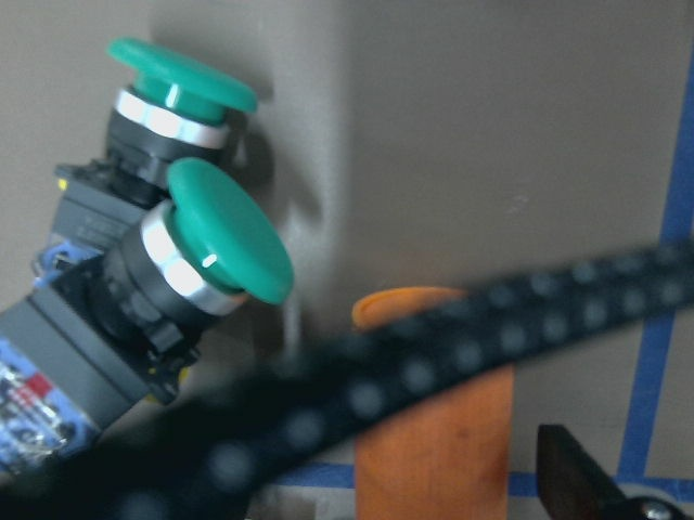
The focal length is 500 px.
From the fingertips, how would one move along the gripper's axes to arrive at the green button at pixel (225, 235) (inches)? left 1.5 inches, up 2.7 inches and back 1.9 inches
